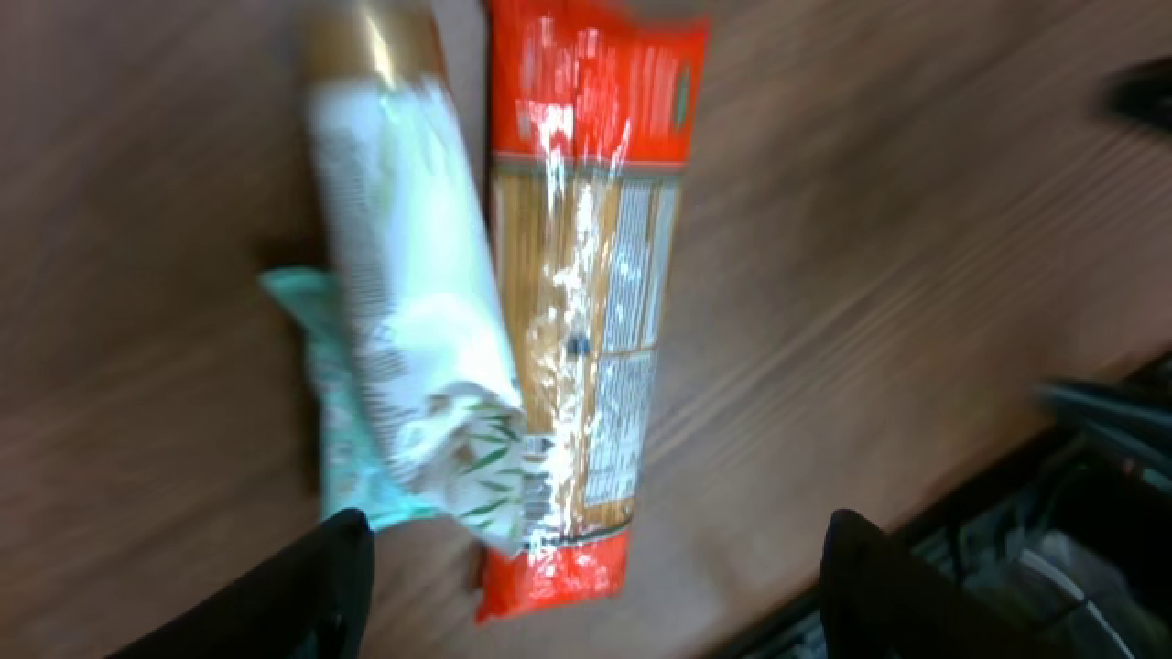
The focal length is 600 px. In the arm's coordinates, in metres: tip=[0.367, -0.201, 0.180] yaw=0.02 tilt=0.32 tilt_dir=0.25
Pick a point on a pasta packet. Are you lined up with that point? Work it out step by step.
Pasta packet: at (596, 74)
Going straight down, the gripper lands at: (467, 281)
Error right in the picture ~ 0.053 m
Error up in the picture ~ 0.074 m
Picture right, in the arm's axes = (cos(yaw), sin(yaw)) = (cos(0.02), sin(0.02)) = (1.000, 0.020)
Picture up, in the arm's axes = (-sin(yaw), cos(yaw)) = (-0.020, 1.000)
Move = error right * picture right + error up * picture up = 0.053 * (1.000, 0.020) + 0.074 * (-0.020, 1.000) = (0.052, 0.075) m
New position = tip + move = (0.367, -0.201) + (0.052, 0.075) = (0.419, -0.126) m
Length of the move = sqrt(0.052**2 + 0.075**2) = 0.091 m
Lined up (within 0.02 m)? 0.091 >= 0.02, so no
